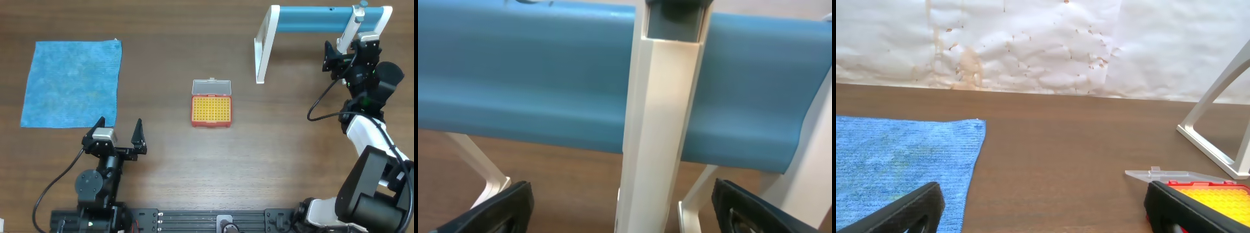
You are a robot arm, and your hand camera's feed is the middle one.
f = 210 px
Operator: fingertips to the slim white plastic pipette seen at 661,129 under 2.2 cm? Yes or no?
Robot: No
